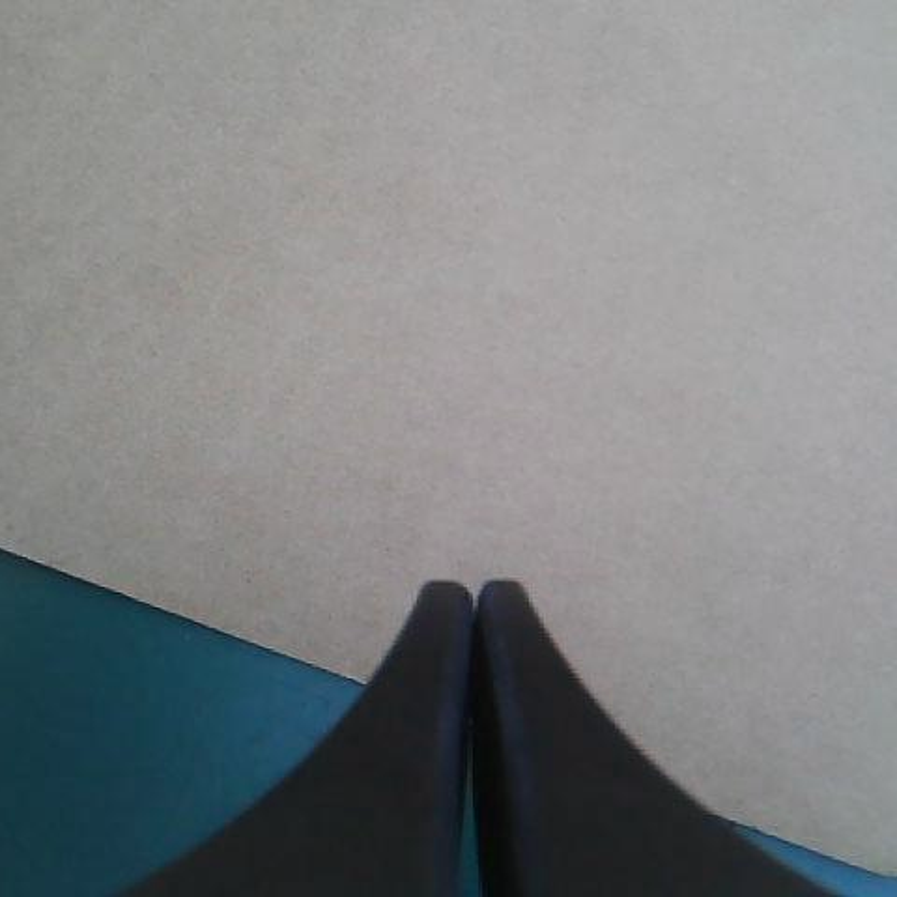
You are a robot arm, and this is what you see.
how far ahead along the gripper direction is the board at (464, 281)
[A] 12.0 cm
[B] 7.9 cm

A

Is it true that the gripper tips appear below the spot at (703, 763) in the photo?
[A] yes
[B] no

B

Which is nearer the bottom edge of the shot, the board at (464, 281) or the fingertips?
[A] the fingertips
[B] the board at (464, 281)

A

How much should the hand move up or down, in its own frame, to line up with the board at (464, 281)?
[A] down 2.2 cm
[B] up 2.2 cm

B

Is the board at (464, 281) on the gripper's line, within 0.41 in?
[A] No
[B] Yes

A

